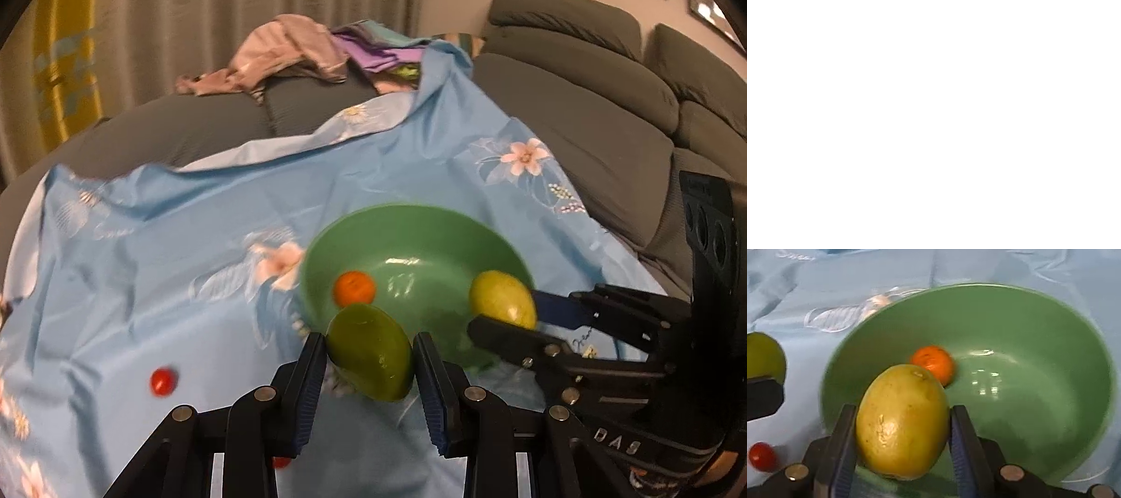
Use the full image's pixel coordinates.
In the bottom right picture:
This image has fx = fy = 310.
**Question:** Tell me how far into the scene the yellow fruit at [903, 420] sits, measured from the camera.
A: 173mm B: 98mm C: 55mm
**Answer:** B

**Question:** Determine whether the yellow fruit at [903, 420] is narrower than 73mm.
A: Yes B: No
**Answer:** A

**Question:** In this picture, how far from the camera is the green fruit at [753, 363]?
A: 126mm B: 61mm C: 14mm D: 29mm
**Answer:** A

**Question:** I need the actual distance from the yellow fruit at [903, 420] to the green fruit at [753, 363], not the on-screen one.
A: 75mm B: 116mm
**Answer:** A

